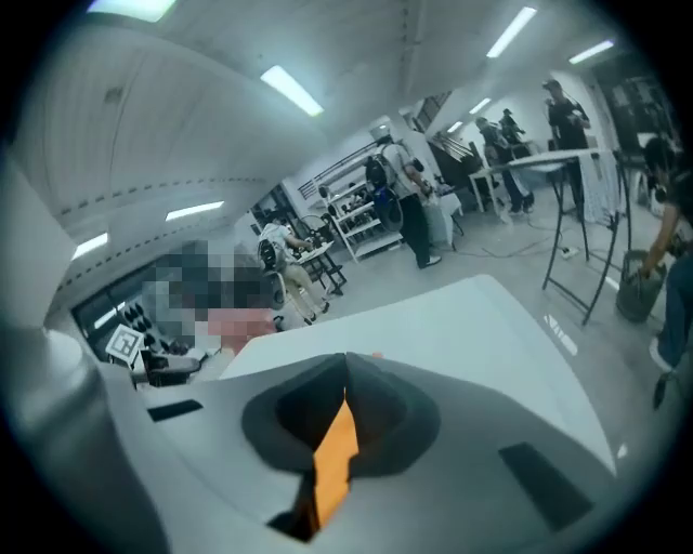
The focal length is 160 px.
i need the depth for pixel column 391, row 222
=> About 5.5 ft.
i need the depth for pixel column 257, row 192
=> About 12.2 ft.
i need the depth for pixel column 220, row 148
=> About 5.5 ft.
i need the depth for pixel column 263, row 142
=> About 7.0 ft.
